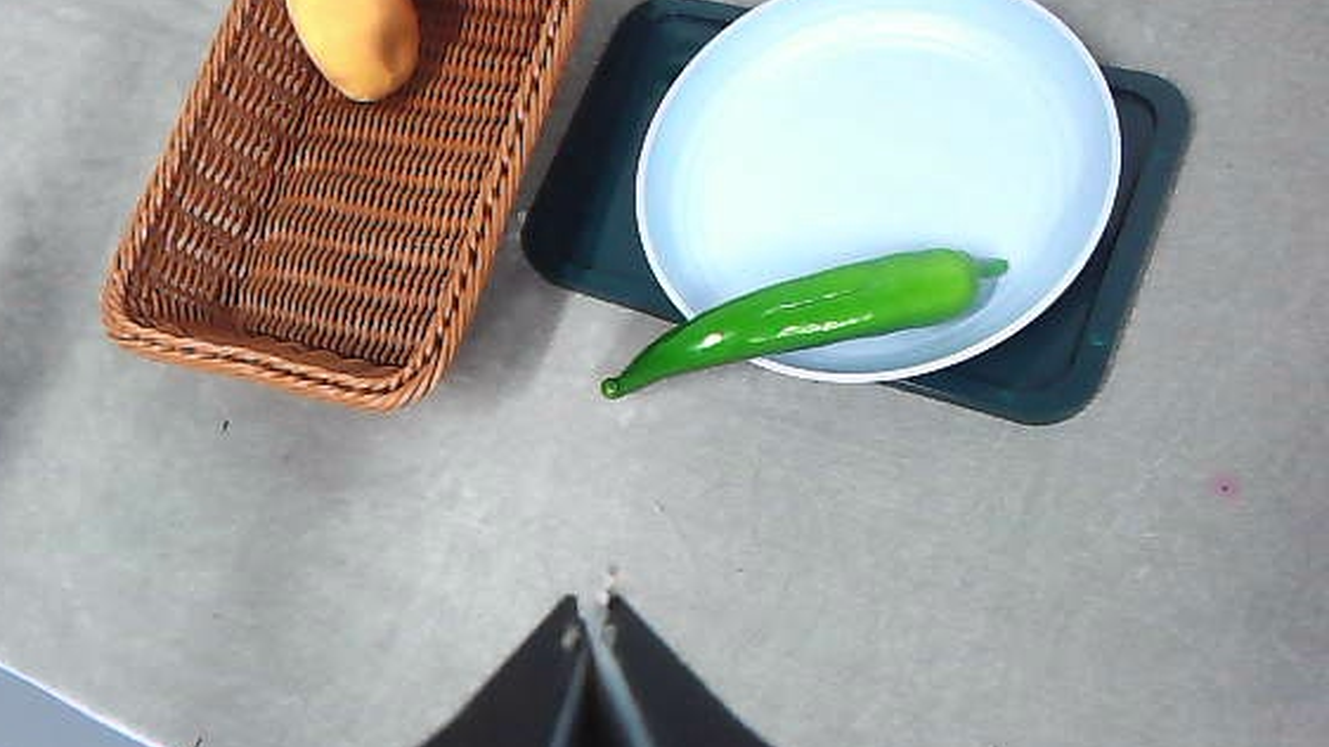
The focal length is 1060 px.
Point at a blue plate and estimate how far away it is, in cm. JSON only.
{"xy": [885, 112], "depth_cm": 48.1}
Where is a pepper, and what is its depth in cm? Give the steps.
Position in the image: (911, 289)
Opposite edges: (641, 352), (1005, 267)
Size in the image = sqrt((1005 - 641)^2 + (352 - 267)^2) = 374 px
True size: about 15.2 cm
Distance from the camera = focal length * true size / size in the image = 1060 * 15.2 / 374 = 43.1 cm
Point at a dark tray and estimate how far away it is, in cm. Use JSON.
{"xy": [580, 237], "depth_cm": 51.4}
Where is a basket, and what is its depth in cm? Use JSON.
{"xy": [313, 237], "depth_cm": 54.8}
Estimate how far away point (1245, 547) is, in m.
0.395
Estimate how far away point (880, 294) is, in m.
0.422
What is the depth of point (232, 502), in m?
0.534
